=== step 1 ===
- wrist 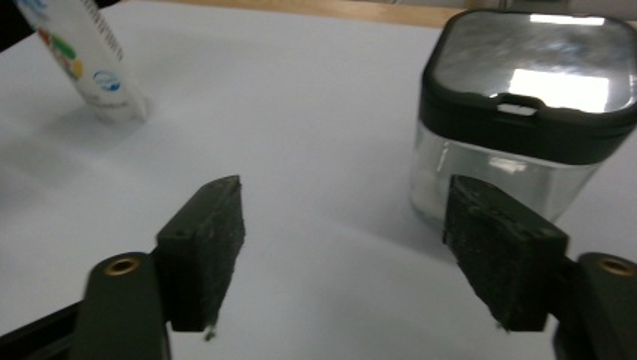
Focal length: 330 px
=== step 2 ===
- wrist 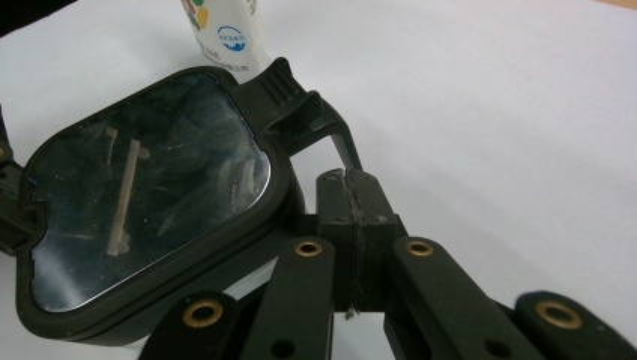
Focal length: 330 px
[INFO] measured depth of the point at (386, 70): 225 mm
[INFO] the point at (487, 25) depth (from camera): 234 mm
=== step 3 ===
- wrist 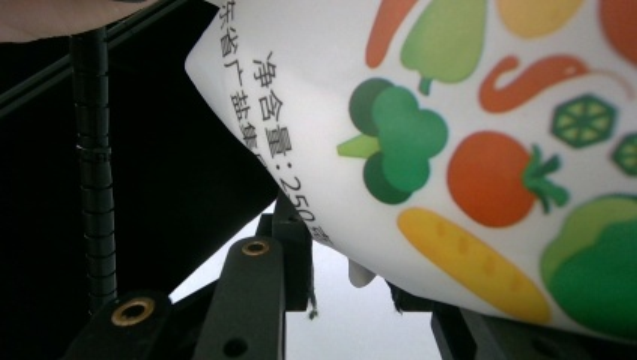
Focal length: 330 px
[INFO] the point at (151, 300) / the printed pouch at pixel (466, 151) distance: 62 mm
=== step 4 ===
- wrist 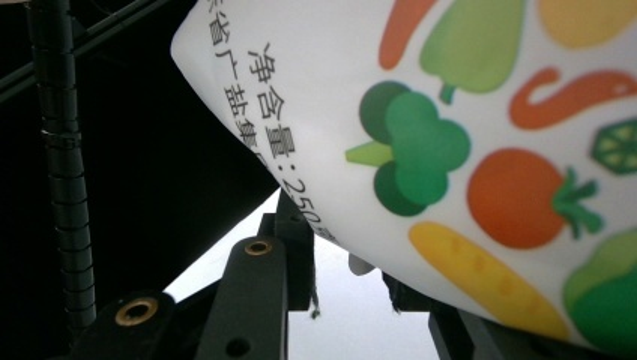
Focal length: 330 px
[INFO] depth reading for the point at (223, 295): 63 mm
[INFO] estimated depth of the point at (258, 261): 73 mm
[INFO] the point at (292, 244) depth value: 84 mm
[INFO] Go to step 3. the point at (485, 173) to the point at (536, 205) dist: 8 mm
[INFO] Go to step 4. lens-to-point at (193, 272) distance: 375 mm
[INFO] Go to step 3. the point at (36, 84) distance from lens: 762 mm
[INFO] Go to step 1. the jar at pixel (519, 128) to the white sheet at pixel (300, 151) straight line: 147 mm
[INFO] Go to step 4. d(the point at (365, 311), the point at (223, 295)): 169 mm
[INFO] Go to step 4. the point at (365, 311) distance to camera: 211 mm
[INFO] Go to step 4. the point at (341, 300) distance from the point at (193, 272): 218 mm
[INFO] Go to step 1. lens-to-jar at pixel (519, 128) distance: 115 mm
